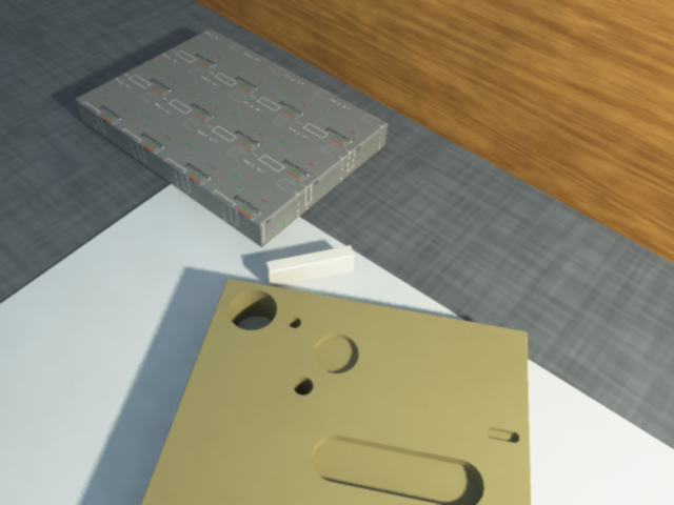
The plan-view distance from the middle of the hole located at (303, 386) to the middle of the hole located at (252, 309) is 58 mm.
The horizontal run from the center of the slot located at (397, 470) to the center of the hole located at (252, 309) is 123 mm.
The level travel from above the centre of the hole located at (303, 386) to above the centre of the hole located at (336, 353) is 27 mm.
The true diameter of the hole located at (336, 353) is 25 mm.
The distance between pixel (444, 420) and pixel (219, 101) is 311 mm.
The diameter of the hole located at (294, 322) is 7 mm.
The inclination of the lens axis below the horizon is 51°.
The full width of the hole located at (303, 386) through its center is 11 mm.
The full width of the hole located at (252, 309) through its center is 29 mm.
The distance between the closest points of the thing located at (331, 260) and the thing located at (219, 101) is 26 mm.
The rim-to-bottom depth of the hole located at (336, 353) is 4 mm.
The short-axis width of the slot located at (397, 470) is 24 mm.
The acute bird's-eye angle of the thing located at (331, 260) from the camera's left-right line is 16°.
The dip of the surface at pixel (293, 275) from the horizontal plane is 90°.
